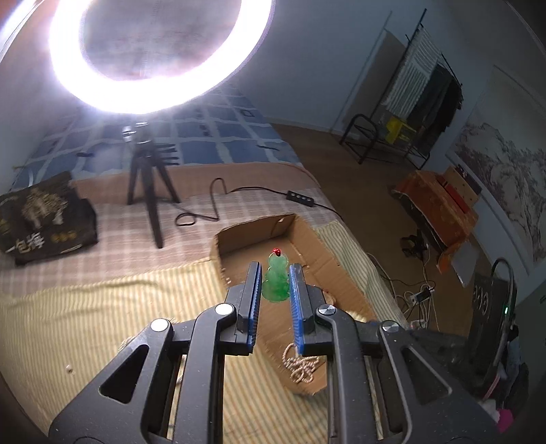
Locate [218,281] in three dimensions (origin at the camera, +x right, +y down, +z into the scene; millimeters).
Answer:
(-87, 104, 316)

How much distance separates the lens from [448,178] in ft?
4.372

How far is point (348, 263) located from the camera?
421 mm

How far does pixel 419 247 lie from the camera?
1063 mm

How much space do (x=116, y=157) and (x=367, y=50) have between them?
2.134 m

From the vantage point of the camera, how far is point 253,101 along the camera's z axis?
153.1 cm

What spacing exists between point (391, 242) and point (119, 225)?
128.2 centimetres

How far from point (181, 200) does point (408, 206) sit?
5.400 feet

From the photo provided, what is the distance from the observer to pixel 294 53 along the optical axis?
4.225 feet

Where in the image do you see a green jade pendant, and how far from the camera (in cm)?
[277, 282], 12.2 cm

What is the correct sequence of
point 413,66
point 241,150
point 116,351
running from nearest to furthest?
point 116,351 → point 241,150 → point 413,66

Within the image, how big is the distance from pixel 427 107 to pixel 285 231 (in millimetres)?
2200

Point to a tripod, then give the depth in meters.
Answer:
(147, 191), 0.280 meters

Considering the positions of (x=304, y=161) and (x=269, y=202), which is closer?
(x=269, y=202)

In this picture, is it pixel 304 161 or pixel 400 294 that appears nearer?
pixel 400 294

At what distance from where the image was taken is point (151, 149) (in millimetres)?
258

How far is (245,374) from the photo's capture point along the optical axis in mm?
228

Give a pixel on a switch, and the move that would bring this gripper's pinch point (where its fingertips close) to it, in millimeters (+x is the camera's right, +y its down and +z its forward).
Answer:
[300, 198], offset (67, -77, 383)

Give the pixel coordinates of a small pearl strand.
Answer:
(300, 364)

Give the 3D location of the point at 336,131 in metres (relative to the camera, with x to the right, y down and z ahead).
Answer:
(0.686, -0.915, 2.096)

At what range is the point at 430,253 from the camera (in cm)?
118.9

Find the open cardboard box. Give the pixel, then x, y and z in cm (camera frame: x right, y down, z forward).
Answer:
[254,229], at (-3.2, 2.3, 35.4)

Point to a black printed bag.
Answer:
(44, 222)
